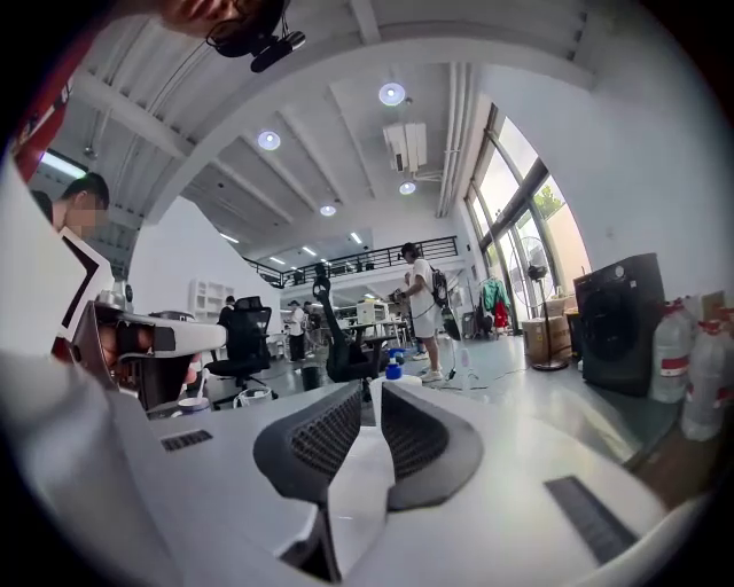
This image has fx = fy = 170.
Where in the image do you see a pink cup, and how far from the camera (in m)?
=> Pink cup not found.
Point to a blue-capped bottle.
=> (x=396, y=370)
